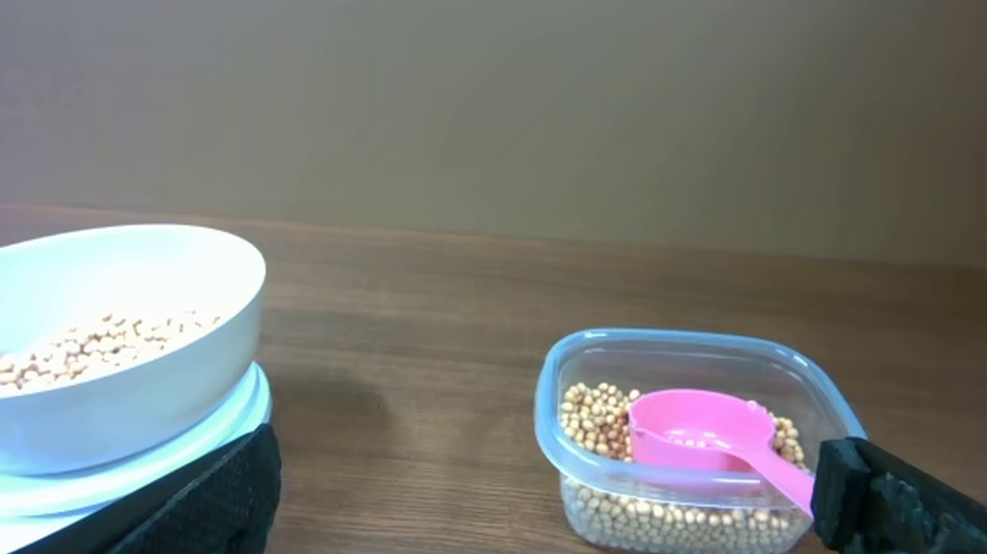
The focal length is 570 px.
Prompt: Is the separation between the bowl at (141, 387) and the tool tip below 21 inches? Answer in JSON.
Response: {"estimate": true}

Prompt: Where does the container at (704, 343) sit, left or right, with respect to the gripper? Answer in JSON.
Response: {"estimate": "right"}

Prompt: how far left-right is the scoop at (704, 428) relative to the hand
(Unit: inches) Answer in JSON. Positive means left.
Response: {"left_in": -3.2}

